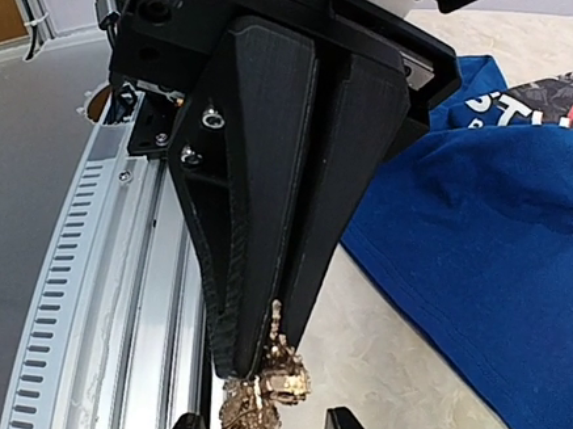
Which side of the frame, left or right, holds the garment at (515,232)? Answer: right
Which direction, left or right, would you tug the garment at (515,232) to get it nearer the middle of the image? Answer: left
